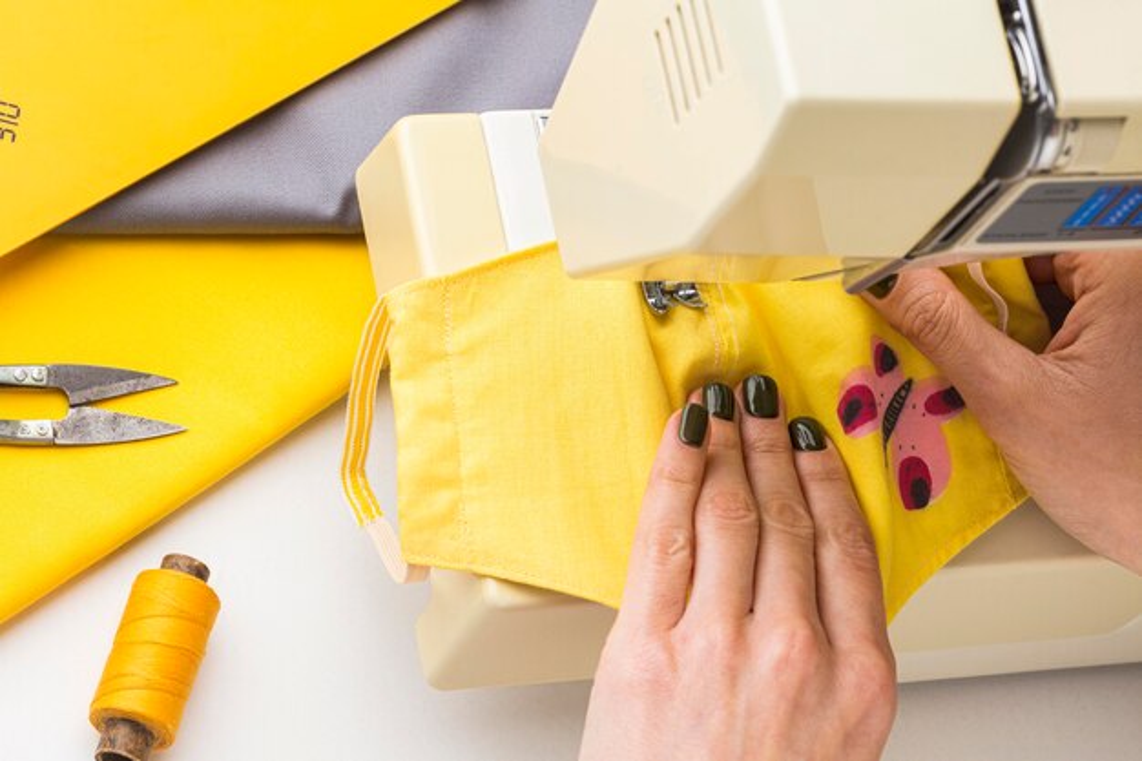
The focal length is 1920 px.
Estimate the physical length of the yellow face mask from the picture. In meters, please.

0.210 meters

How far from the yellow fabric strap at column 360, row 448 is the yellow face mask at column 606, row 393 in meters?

0.088 meters

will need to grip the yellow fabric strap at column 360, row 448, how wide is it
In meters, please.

0.007 meters

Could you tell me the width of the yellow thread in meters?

0.029 meters

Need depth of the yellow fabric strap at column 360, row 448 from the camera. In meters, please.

0.607 meters

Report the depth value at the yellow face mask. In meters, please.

0.570 meters

